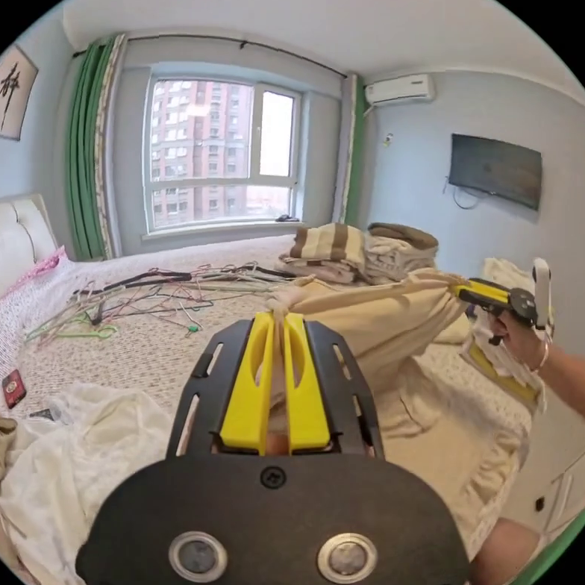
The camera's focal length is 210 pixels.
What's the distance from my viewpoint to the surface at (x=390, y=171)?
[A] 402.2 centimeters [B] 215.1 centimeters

B

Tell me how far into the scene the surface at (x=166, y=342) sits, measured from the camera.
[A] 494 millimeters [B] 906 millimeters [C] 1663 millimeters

A

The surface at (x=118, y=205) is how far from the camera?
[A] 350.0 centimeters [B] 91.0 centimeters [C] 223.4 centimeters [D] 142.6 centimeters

D

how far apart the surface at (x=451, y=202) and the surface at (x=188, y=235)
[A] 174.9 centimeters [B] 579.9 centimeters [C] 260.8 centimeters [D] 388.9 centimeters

C

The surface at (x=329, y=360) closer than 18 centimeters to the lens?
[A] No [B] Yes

B

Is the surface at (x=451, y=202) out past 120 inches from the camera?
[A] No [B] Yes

A

